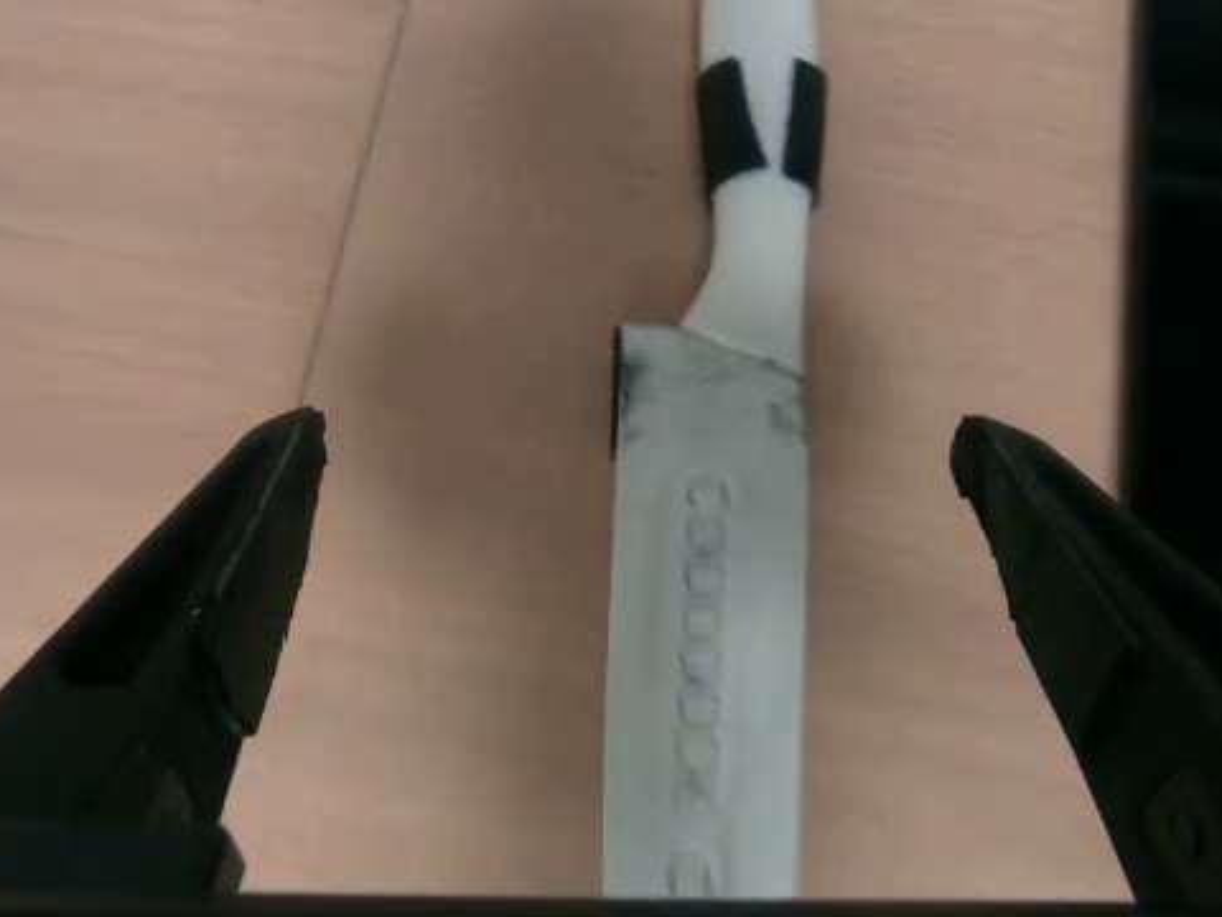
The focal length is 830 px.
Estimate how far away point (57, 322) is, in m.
0.211
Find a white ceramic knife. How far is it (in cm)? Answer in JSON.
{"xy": [709, 569], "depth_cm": 18.7}
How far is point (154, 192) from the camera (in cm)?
22.0
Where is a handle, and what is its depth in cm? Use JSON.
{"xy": [759, 87], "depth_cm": 20.7}
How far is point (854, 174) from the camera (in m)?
0.223
